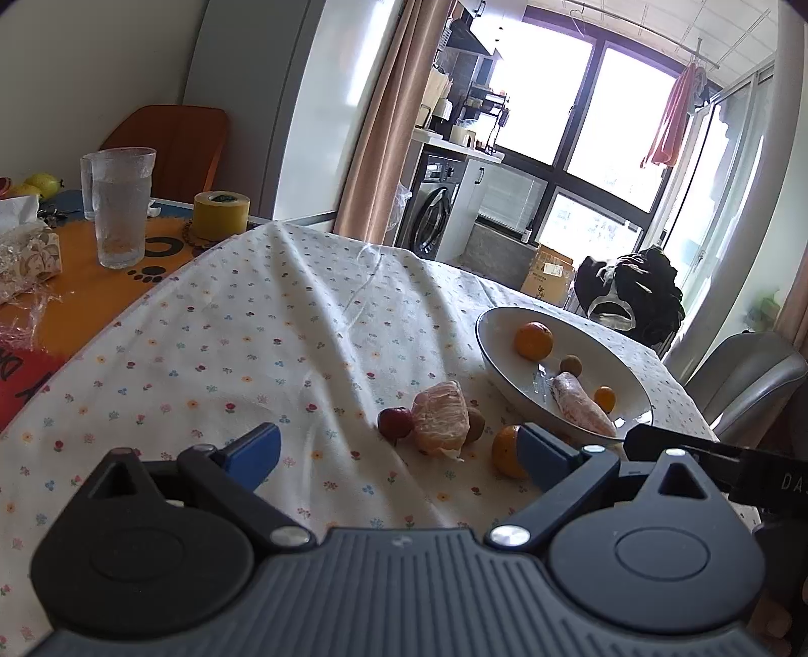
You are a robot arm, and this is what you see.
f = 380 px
Of the pair the yellow tape roll and the red fruit, the one farther out is the yellow tape roll.
In reality, the red fruit is 25 mm wide.
The distance of the yellow tape roll near (221, 215) from the red fruit near (394, 422) is about 357 mm.
